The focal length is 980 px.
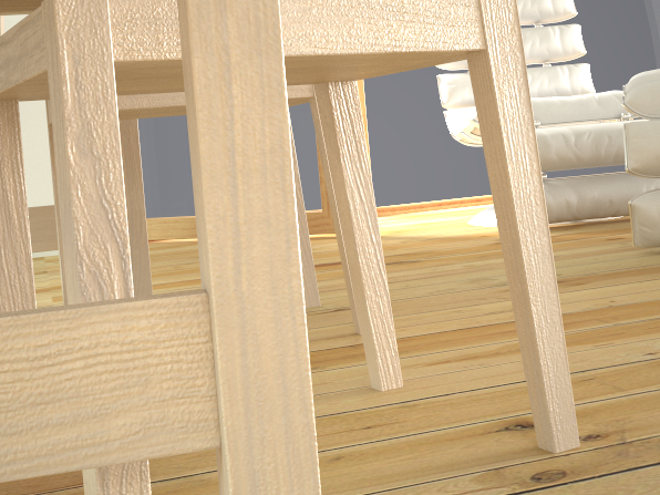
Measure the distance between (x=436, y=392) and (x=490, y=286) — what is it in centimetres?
79

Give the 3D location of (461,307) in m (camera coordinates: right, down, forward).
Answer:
(0.23, 0.11, 1.77)

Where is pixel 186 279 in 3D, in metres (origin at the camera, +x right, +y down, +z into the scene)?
(-0.36, 0.08, 2.48)

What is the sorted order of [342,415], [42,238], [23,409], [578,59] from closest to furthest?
[23,409]
[342,415]
[42,238]
[578,59]

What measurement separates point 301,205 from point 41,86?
102 cm

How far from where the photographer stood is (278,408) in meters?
0.58

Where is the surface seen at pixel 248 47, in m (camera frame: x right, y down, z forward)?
(-0.05, -0.12, 0.56)

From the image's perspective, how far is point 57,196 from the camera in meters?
1.76

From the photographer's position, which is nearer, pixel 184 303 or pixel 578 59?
pixel 184 303

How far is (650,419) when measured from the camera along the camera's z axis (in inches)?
41.1

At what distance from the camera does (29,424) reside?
56 centimetres

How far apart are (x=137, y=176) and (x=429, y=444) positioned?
1164 mm

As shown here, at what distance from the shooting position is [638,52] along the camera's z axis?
423 cm

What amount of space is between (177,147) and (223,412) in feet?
9.67

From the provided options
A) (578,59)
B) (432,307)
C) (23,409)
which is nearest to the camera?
(23,409)

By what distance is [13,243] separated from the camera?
103 cm

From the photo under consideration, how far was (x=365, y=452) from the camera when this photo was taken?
1015 mm

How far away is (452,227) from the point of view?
3219mm

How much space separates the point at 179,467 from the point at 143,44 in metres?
0.48

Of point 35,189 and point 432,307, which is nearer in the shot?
point 432,307

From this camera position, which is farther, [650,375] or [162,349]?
[650,375]

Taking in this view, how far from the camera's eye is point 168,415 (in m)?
0.58

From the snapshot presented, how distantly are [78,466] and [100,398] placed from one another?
1.6 inches
